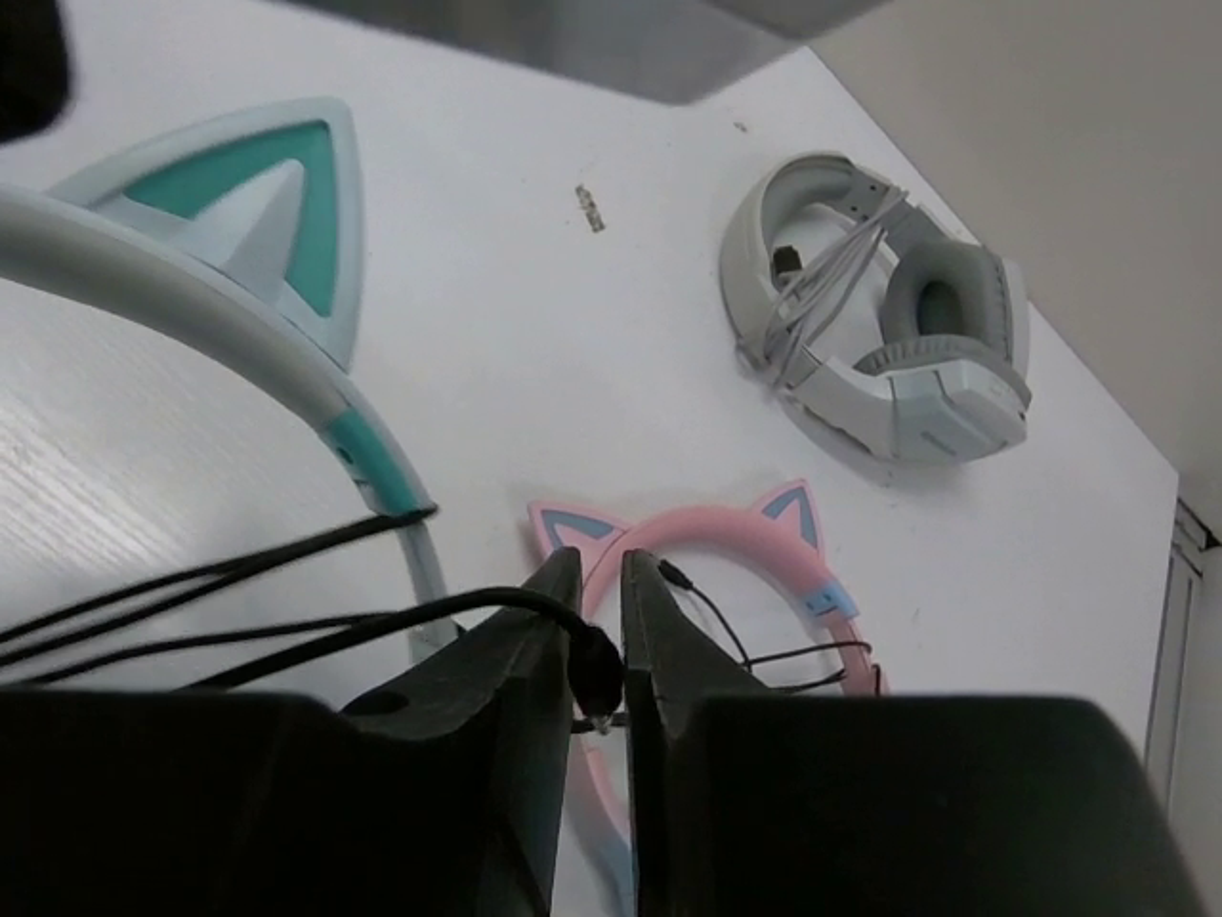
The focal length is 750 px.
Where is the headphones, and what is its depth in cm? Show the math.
Pixel: (940, 396)
Endpoints: (732, 221), (1024, 413)
Apparent span = √((1024 − 732)² + (413 − 221)²) = 349 px
Actual span ≈ 21.0 cm
Depth = focal length × actual span ÷ apparent span = 750 × 21.0 ÷ 349 = 45.1 cm
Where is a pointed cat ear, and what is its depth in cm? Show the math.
Pixel: (562, 526)
Endpoints: (532, 517), (607, 548)
Apparent span = √((607 − 532)² + (548 − 517)²) = 81 px
Actual span ≈ 3.7 cm
Depth = focal length × actual span ÷ apparent span = 750 × 3.7 ÷ 81 = 34.3 cm
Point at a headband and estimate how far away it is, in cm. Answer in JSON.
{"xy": [774, 535], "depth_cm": 39.8}
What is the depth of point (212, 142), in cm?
12.9
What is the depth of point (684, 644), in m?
0.088
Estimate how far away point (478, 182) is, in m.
0.398
